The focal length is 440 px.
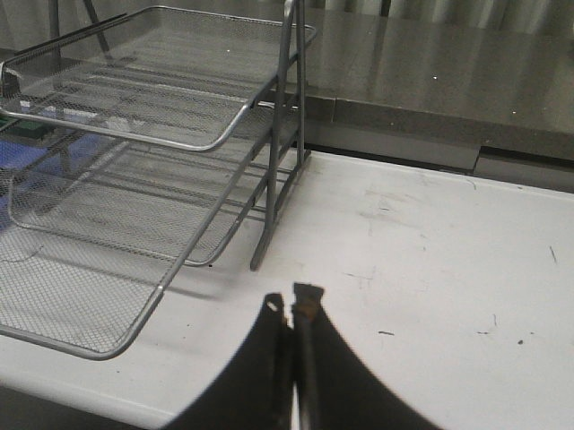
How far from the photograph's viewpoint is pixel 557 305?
0.470m

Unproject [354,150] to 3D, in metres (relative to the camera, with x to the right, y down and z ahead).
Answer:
(0.113, -0.086, 0.706)

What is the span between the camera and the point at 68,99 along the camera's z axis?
0.455 metres

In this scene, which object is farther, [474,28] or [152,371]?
[474,28]

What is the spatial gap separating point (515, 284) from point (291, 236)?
0.255 meters

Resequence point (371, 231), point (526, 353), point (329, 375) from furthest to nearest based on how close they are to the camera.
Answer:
point (371, 231), point (526, 353), point (329, 375)

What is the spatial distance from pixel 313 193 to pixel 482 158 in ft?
0.863

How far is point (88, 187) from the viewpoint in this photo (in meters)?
0.593

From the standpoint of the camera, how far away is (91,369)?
37.8cm

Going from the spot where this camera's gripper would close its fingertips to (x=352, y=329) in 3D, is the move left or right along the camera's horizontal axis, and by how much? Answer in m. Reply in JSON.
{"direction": "right", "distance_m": 0.063}

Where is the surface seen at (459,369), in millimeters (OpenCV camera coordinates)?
(157, 148, 398)

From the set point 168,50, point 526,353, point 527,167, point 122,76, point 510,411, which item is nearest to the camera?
point 510,411

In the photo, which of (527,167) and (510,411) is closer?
(510,411)

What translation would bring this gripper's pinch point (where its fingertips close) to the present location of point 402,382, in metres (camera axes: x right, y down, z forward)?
(0.099, 0.122, 0.269)

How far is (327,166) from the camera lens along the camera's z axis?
2.236ft

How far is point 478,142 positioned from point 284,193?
11.56 inches

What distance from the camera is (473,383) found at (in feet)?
1.270

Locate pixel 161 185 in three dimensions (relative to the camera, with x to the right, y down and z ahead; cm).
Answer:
(-16.7, -2.6, 60.3)

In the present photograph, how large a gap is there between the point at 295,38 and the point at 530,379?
41.9cm

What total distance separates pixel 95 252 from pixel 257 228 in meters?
0.186

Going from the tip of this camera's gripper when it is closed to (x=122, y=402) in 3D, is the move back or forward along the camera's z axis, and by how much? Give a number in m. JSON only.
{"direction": "forward", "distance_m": 0.241}

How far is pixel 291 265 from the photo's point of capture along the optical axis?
0.498m

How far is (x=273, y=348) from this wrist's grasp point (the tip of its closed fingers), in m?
0.033

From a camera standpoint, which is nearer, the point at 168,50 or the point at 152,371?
the point at 152,371

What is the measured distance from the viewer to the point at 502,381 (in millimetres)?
391

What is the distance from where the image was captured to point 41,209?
0.539 meters

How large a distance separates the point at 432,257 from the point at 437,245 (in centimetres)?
2.4
